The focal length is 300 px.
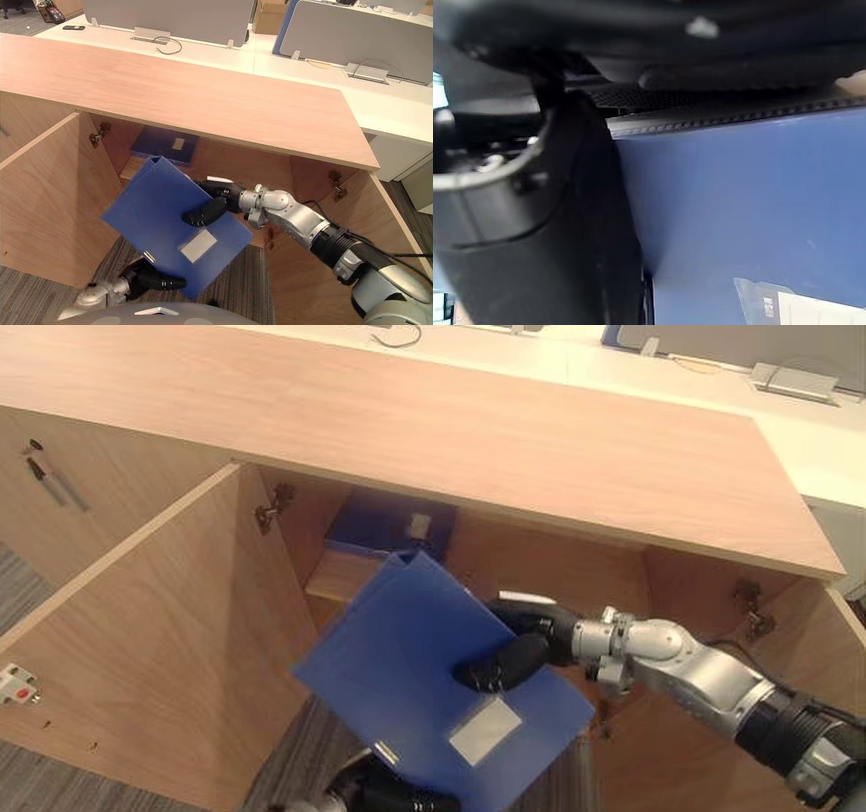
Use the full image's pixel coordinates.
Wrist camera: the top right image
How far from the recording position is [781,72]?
2.49 inches

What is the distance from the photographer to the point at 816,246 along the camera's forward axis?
6.6 cm

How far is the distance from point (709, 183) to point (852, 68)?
0.038 metres

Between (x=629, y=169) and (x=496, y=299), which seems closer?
(x=496, y=299)

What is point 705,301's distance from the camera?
8.8 cm

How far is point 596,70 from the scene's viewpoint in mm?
66

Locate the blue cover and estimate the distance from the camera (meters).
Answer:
[808, 205], 0.063 meters

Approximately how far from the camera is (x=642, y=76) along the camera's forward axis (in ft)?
0.214

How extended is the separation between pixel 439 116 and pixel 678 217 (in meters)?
0.061

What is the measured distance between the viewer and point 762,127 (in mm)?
61

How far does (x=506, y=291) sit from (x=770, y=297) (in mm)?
64

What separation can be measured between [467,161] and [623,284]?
0.046 meters

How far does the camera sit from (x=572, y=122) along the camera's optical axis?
2.49 inches

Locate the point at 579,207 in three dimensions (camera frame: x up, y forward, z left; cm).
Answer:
(-0.9, 6.2, 1.5)

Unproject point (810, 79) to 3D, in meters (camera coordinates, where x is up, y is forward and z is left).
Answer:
(0.017, 0.064, -0.034)

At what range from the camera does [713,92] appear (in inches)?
3.06

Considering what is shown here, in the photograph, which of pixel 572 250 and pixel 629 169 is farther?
pixel 629 169
